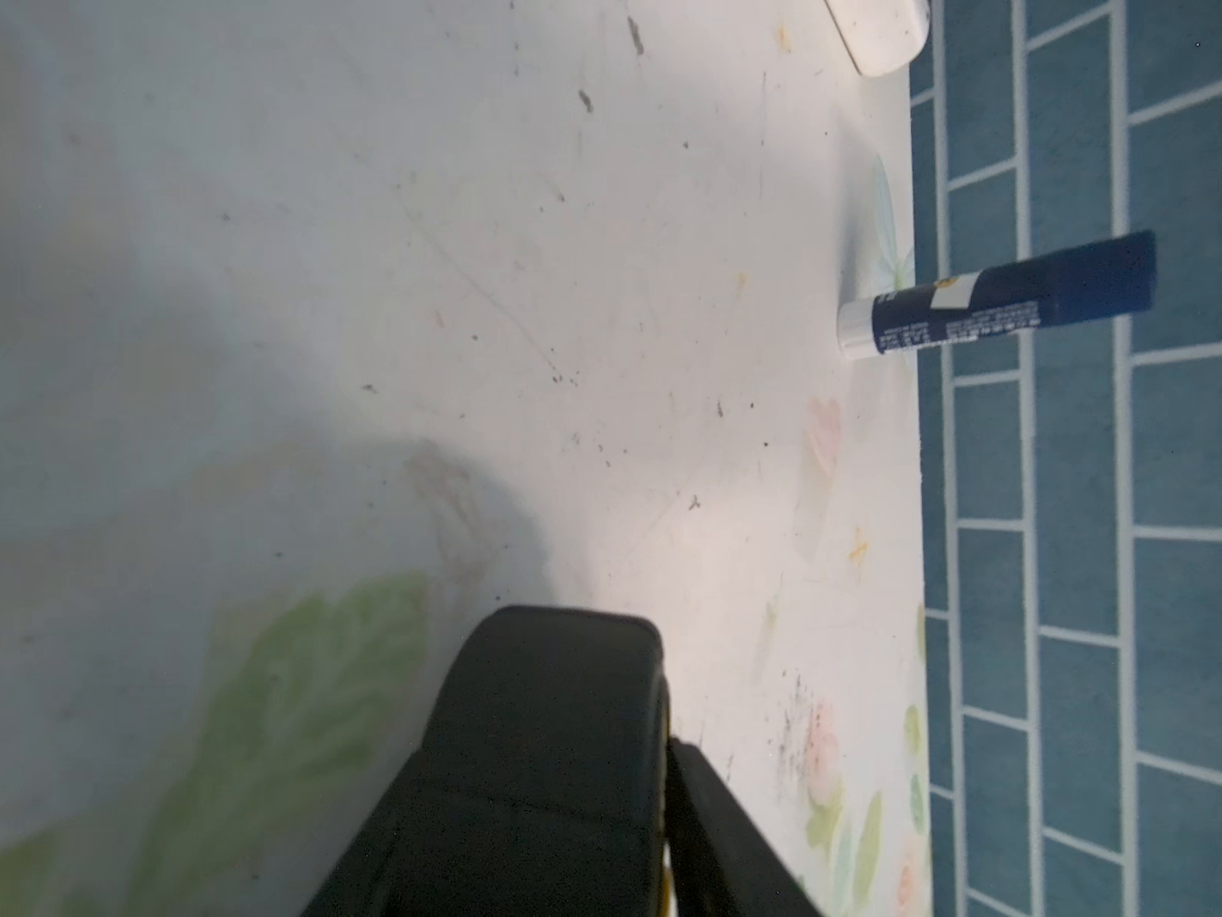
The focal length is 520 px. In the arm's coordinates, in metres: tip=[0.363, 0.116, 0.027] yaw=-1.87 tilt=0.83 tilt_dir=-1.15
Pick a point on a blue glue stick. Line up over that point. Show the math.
Blue glue stick: pixel (990, 297)
Going straight down, the gripper lands at: (490, 736)
Error right in the picture: about 0.201 m
Error up in the picture: about 0.123 m
Picture right, in the arm's axes = (cos(yaw), sin(yaw)) = (cos(-1.87), sin(-1.87)) = (-0.295, -0.956)
Picture up, in the arm's axes = (-sin(yaw), cos(yaw)) = (0.956, -0.295)
Move = error right * picture right + error up * picture up = 0.201 * (-0.295, -0.956) + 0.123 * (0.956, -0.295) = (0.058, -0.228) m
Goal = tip + move = (0.363, 0.116) + (0.058, -0.228) = (0.421, -0.112) m
Length of the move = sqrt(0.058^2 + (-0.228)^2) = 0.235 m
Lined up already (within 0.02 m)? 0.235 >= 0.02, so no
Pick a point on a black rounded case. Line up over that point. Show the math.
Black rounded case: pixel (539, 754)
Going straight down, the gripper lands at: (490, 736)
Error right in the picture: about -0.013 m, after correcting for the viewing angle (in raw pixels, the point is right of the landing spot)
Error up in the picture: about 0.012 m, after correcting for the viewing angle (in raw pixels, the point is below the landing spot)
Picture right, in the arm's axes = (cos(yaw), sin(yaw)) = (cos(-1.87), sin(-1.87)) = (-0.295, -0.956)
Picture up, in the arm's axes = (-sin(yaw), cos(yaw)) = (0.956, -0.295)
Move = error right * picture right + error up * picture up = -0.013 * (-0.295, -0.956) + 0.012 * (0.956, -0.295) = (0.015, 0.009) m
Goal = tip + move = (0.363, 0.116) + (0.015, 0.009) = (0.378, 0.125) m
Length of the move = sqrt(0.015^2 + 0.009^2) = 0.017 m
Lined up already (within 0.02 m)? 0.017 < 0.02, so yes
